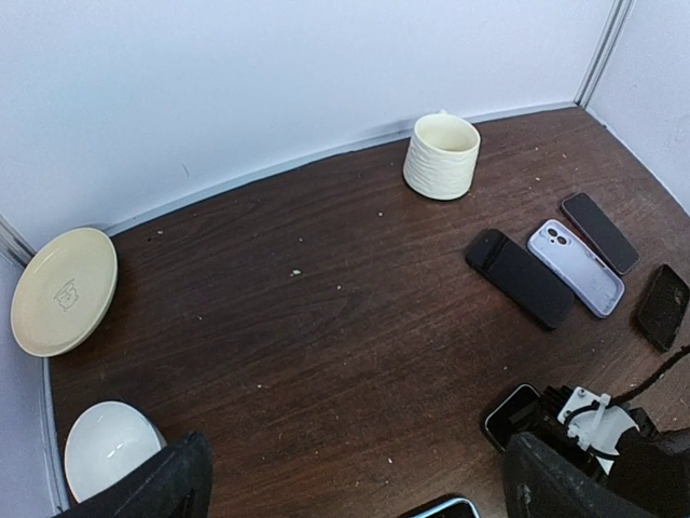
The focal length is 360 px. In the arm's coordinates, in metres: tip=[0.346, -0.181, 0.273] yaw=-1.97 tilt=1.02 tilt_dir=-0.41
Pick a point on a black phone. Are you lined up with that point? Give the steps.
Black phone: pixel (520, 277)
Spot straight below the gripper: (356, 479)
Offset right in the picture ≈ 0.205 m
Offset up in the picture ≈ 0.223 m
Picture right, in the arm's axes = (cos(yaw), sin(yaw)) = (cos(-1.97), sin(-1.97)) = (-0.389, -0.921)
Picture up, in the arm's axes = (-sin(yaw), cos(yaw)) = (0.921, -0.389)
Move = offset right × picture right + offset up × picture up = 0.205 × (-0.389, -0.921) + 0.223 × (0.921, -0.389) = (0.126, -0.276) m
Target = tip + move = (0.346, -0.181) + (0.126, -0.276) = (0.472, -0.457) m
Distance to move = √(0.126² + (-0.276)²) = 0.303 m
Lined up (within 0.02 m)? 0.303 ≥ 0.02, so no
